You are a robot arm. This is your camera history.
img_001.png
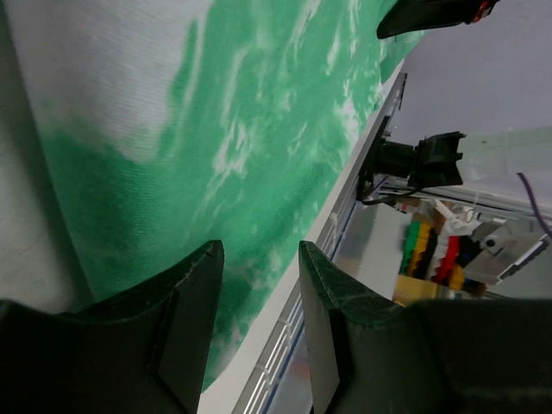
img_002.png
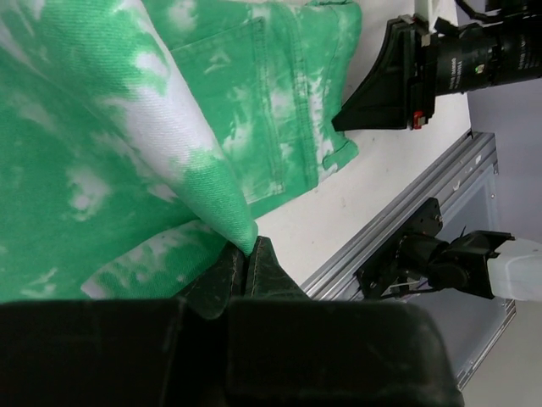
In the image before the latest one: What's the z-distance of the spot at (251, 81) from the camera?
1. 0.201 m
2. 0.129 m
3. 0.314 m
2
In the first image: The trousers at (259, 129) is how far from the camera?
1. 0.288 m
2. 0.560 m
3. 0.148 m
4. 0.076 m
3
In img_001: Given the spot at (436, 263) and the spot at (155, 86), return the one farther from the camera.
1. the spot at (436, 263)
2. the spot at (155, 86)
1
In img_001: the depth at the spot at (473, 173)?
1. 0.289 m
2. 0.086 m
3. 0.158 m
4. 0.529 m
4
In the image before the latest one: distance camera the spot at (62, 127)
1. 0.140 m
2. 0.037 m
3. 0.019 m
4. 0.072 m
4
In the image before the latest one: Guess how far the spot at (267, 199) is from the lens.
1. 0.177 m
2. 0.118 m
1
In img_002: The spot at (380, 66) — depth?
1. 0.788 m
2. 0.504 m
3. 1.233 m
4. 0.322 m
4
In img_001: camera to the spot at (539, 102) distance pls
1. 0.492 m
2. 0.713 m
2
